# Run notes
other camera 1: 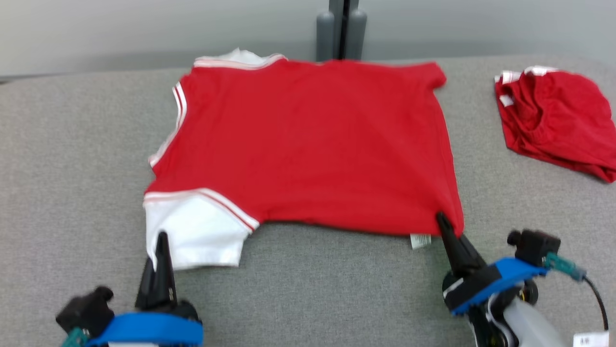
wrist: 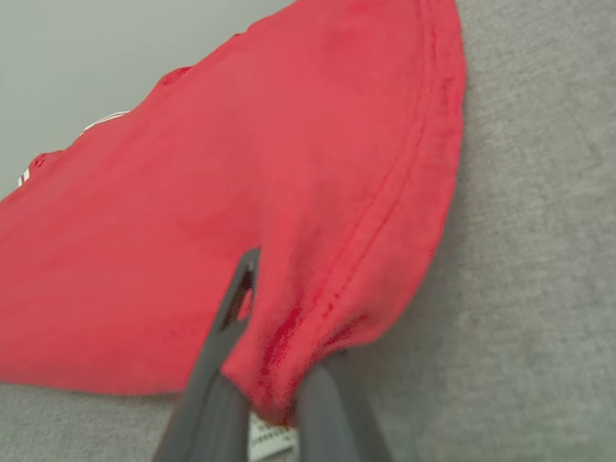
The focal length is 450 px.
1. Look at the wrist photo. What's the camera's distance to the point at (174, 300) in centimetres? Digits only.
15.6
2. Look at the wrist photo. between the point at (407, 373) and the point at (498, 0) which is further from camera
point at (498, 0)
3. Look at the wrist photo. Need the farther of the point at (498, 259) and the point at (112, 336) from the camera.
point at (112, 336)
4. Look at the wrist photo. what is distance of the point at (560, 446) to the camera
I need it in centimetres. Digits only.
9.4
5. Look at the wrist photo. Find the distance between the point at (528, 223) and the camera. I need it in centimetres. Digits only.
12.7
